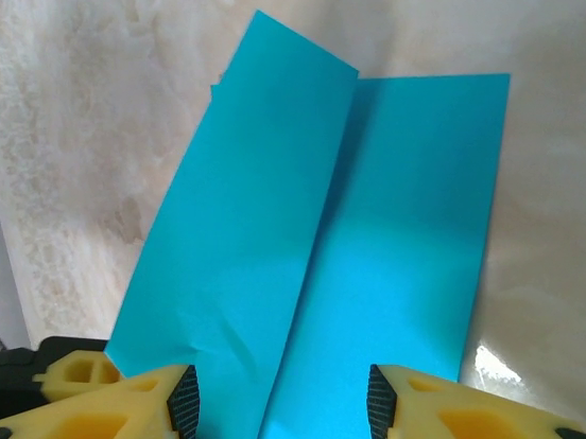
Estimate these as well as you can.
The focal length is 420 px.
<question>How far are the pincers' tips from the paper at pixel <389, 296>, in inches?</question>
<answer>roughly 1.5 inches</answer>
